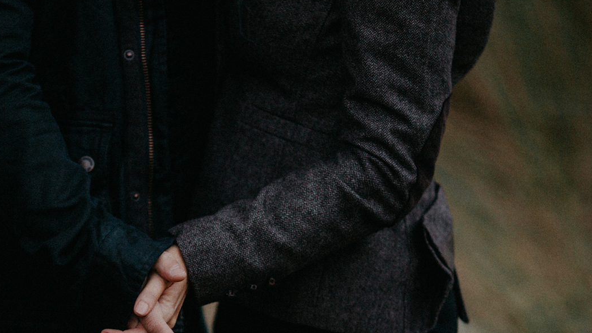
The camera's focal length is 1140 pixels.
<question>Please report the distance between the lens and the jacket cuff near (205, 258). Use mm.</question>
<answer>The camera sees the jacket cuff near (205, 258) at a depth of 1566 mm.</answer>
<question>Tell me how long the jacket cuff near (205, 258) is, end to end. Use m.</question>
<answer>Physically, the jacket cuff near (205, 258) is about 0.116 m in length.</answer>
